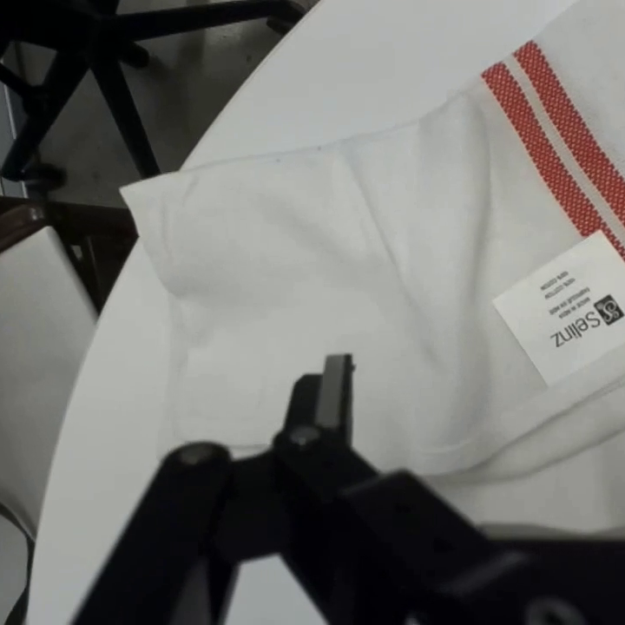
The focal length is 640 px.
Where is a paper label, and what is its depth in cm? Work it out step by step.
Position in the image: (576, 309)
Opposite edges: (547, 263), (606, 352)
Span in the image = √((606 − 547)² + (352 − 263)²) = 107 px
Real span ≈ 4.5 cm
Distance = focal length × real span ÷ span in the image = 640 × 4.5 ÷ 107 = 26.9 cm
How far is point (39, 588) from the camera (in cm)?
39.4
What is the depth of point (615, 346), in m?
0.266
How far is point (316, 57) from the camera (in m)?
0.316
